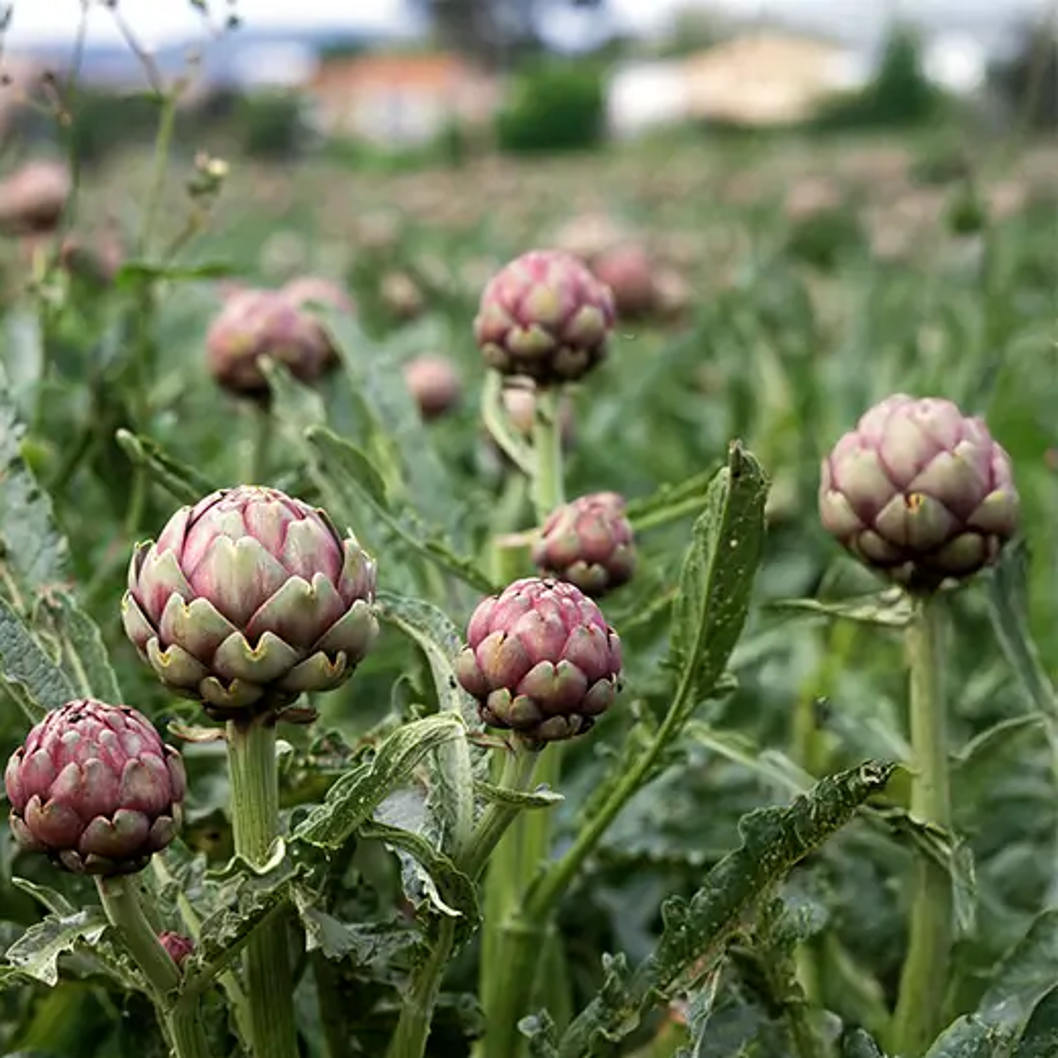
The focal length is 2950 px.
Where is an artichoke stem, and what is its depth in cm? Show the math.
Position in the image: (938, 816)
Endpoints: (922, 1052), (930, 596)
Span in pixels = sqrt((930 - 922)**2 + (1052 - 596)**2) = 456 px
Physical span ~ 21.9 cm
Depth = focal length * physical span / span in pixels = 2950 * 21.9 / 456 = 141.7 cm
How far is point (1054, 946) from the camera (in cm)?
139.3
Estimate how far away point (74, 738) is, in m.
1.166
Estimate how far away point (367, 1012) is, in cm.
138.9
